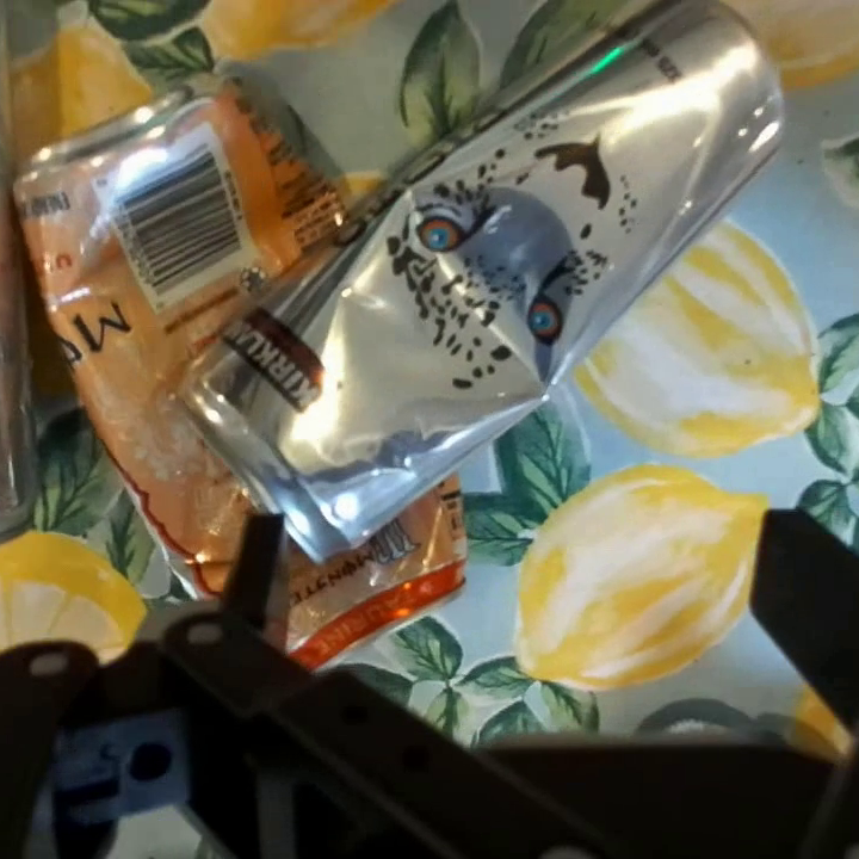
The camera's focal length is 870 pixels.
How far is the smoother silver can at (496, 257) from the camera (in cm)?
19.4
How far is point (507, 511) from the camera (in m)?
0.263
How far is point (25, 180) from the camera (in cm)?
19.6
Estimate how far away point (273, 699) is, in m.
0.094
